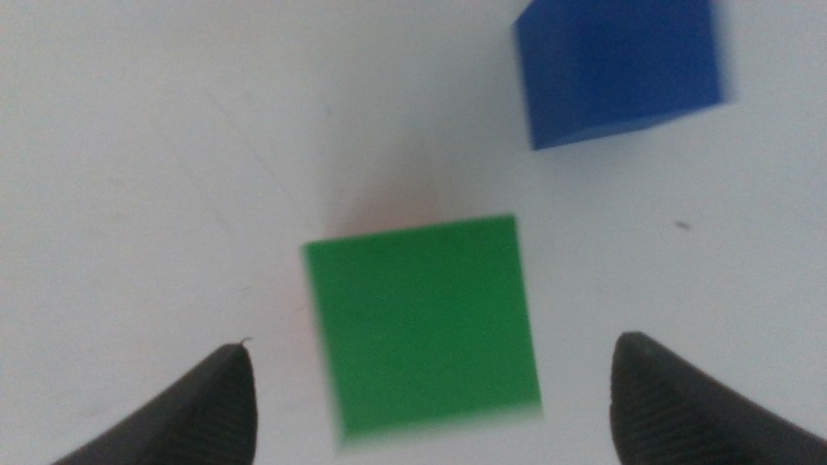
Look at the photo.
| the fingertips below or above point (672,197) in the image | below |
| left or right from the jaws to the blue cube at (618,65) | right |
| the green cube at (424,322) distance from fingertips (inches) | 1 |
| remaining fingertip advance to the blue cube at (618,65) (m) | 0.09 |
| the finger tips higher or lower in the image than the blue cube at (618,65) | lower |
